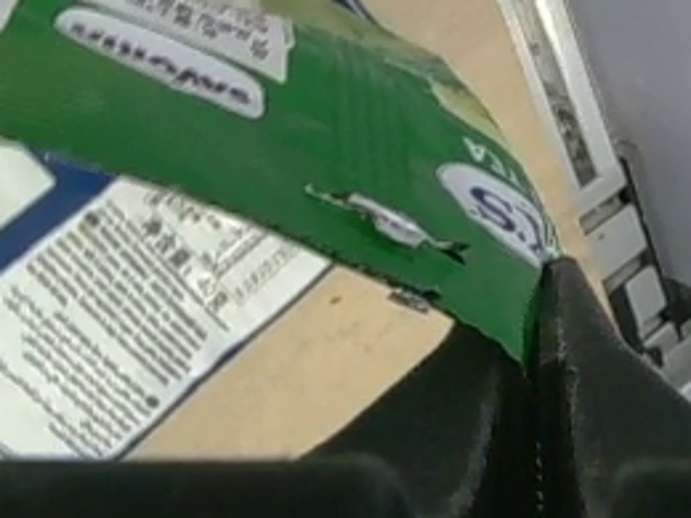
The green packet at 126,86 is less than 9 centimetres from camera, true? No.
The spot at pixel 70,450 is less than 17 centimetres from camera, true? No.
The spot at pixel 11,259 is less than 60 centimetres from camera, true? Yes.
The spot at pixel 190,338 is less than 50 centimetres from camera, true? Yes.
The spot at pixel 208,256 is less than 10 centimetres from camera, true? No.
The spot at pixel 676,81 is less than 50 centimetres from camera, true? Yes.
